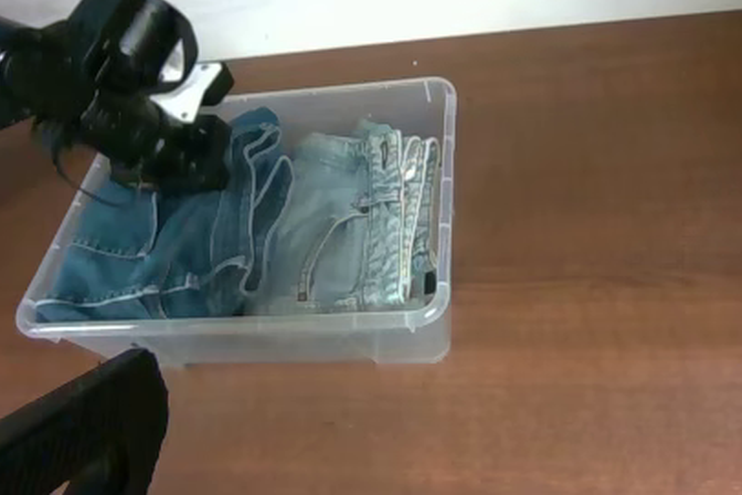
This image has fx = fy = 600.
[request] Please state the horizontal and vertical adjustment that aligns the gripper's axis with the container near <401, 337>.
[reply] left by 4.1 centimetres, down by 27.4 centimetres
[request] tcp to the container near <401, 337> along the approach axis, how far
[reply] 32.8 centimetres
